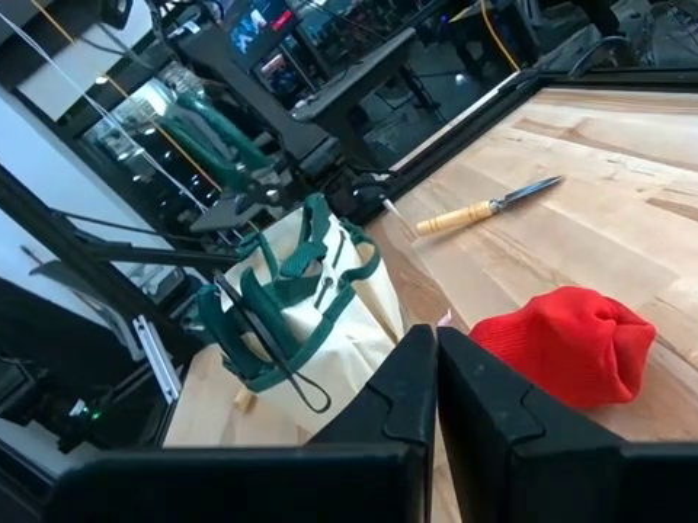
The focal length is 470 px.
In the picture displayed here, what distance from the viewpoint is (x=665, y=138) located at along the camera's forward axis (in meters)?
0.409

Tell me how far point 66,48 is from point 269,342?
3.932m

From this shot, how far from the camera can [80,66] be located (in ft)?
11.401

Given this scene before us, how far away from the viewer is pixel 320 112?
124.5 cm

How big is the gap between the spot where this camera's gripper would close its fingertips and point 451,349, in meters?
0.020

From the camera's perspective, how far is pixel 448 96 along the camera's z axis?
3.761 m

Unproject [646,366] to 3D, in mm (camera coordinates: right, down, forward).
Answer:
(173, 62, 257)

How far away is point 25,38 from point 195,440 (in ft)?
12.411

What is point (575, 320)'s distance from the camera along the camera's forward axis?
0.236 meters

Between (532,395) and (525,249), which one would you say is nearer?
(532,395)

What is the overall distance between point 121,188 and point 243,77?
334.5 cm

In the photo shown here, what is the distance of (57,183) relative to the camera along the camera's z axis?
3.524 meters

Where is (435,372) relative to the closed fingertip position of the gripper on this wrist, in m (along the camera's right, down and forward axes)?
(-0.007, 0.000, -0.027)

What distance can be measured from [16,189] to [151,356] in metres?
0.301

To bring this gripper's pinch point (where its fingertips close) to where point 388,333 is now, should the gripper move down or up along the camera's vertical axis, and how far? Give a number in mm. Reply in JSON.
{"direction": "down", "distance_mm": 39}

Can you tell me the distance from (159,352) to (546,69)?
29.70 inches

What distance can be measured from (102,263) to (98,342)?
108.48 inches

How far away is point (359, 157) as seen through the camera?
1316 millimetres

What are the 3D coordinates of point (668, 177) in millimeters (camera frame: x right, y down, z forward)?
(267, -70, 367)

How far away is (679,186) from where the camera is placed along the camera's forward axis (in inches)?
13.79

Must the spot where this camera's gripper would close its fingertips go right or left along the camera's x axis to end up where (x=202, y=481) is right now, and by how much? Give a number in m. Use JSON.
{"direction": "left", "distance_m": 0.033}

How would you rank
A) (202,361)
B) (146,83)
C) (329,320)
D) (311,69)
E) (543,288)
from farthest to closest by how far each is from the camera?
1. (146,83)
2. (311,69)
3. (202,361)
4. (543,288)
5. (329,320)

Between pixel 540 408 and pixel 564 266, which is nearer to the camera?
pixel 540 408

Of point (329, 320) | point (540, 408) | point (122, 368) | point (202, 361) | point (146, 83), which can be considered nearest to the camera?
point (540, 408)

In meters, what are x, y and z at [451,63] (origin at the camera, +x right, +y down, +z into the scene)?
(0.820, -1.578, 3.677)

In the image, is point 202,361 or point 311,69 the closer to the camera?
point 202,361

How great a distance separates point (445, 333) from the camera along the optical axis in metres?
0.098
